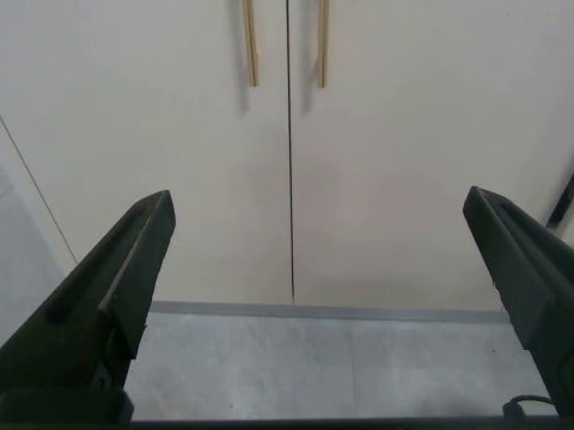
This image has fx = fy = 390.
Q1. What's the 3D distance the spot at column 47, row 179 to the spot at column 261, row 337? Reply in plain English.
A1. A string stretched from the spot at column 47, row 179 to the spot at column 261, row 337 would measure 50.2cm.

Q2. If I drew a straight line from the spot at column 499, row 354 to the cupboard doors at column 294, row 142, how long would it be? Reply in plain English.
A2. As the crow flies, the spot at column 499, row 354 to the cupboard doors at column 294, row 142 is 63.6cm.

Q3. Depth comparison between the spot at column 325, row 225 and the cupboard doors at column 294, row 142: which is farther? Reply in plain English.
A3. Depth comparison of the spot at column 325, row 225 and the cupboard doors at column 294, row 142: the farther is the spot at column 325, row 225.

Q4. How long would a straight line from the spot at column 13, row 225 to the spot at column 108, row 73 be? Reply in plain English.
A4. The direct distance between the spot at column 13, row 225 and the spot at column 108, row 73 works out to 31.1cm.

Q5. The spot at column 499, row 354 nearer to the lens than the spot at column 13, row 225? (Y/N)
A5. N.

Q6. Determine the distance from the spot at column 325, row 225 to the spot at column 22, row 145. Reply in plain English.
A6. Taking depth into account, the spot at column 325, row 225 and the spot at column 22, row 145 are 46.9cm apart.

